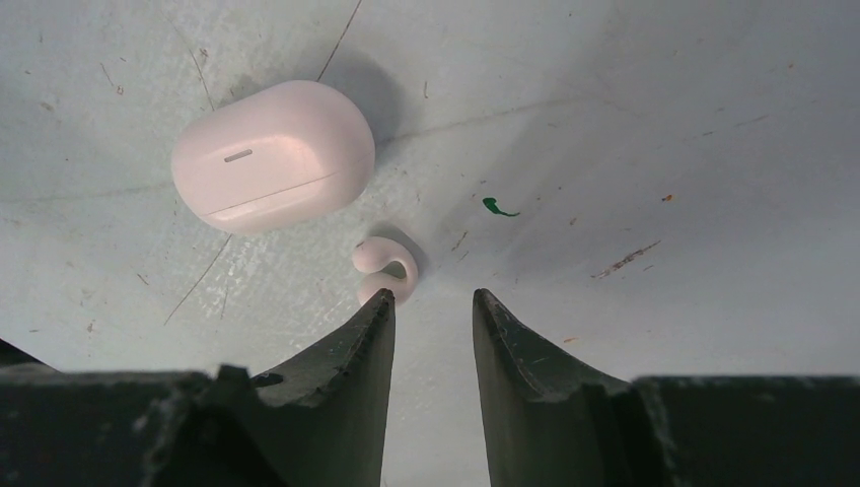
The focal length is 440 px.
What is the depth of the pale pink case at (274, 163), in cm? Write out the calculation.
True size ≈ 3.8 cm
Opposite edges: (250, 97), (296, 221)
Apparent size = √((296 − 250)² + (221 − 97)²) = 132 px
Depth = focal length × true size / apparent size = 440 × 3.8 / 132 = 12.7 cm
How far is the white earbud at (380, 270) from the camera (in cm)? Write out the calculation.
True size ≈ 2.1 cm
Opposite edges: (358, 270), (417, 270)
Apparent size = 417 − 358 = 59 px
Depth = focal length × true size / apparent size = 440 × 2.1 / 59 = 15.7 cm
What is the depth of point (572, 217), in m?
0.141
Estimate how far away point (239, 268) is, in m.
0.179
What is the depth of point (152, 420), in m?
0.033
